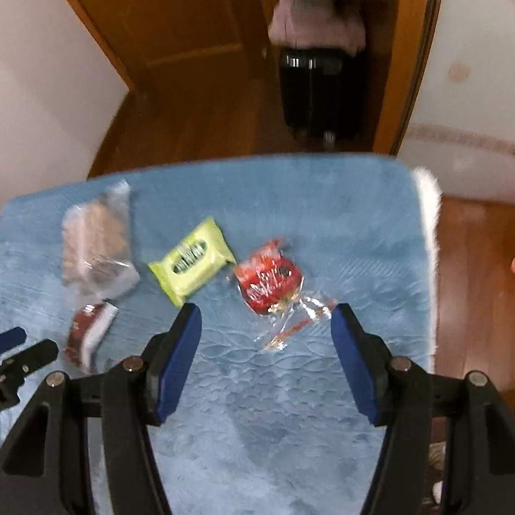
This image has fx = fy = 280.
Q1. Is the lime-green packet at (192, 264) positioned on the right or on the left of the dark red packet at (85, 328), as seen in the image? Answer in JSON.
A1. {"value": "right"}

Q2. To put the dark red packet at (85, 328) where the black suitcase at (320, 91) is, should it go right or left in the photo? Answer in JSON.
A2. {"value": "right"}

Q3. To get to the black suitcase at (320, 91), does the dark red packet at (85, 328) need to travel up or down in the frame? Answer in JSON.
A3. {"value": "up"}

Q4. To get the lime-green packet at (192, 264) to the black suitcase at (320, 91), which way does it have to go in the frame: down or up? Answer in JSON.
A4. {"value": "up"}

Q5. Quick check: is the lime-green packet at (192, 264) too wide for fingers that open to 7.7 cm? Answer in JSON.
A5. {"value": false}

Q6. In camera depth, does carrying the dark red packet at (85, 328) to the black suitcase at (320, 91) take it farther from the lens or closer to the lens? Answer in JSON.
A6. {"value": "farther"}

